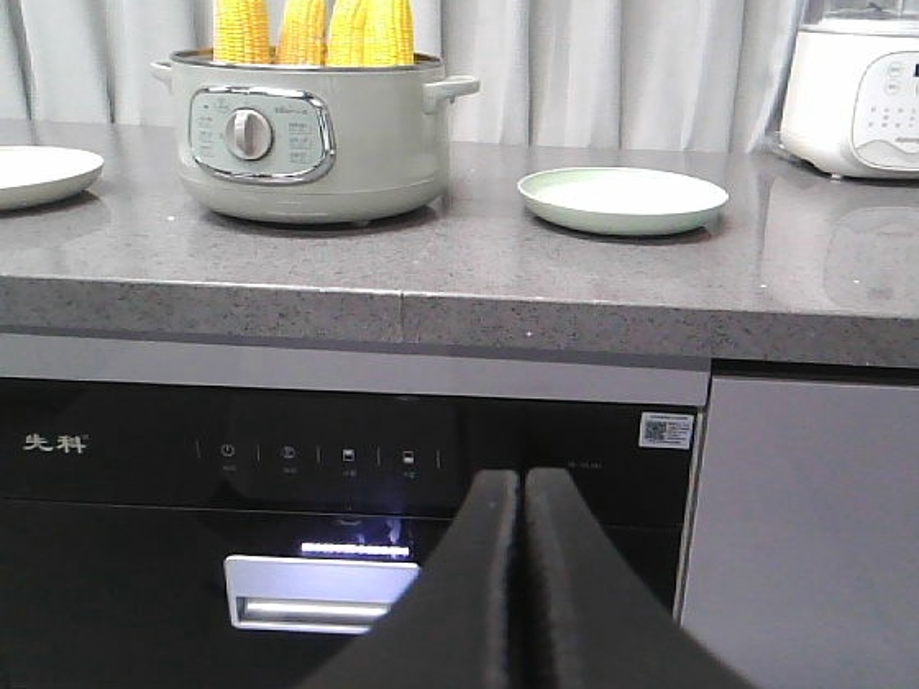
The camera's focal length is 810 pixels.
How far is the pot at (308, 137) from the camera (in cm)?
70.2
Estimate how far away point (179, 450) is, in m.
0.666
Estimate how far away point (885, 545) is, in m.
0.672
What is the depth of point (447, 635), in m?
0.074
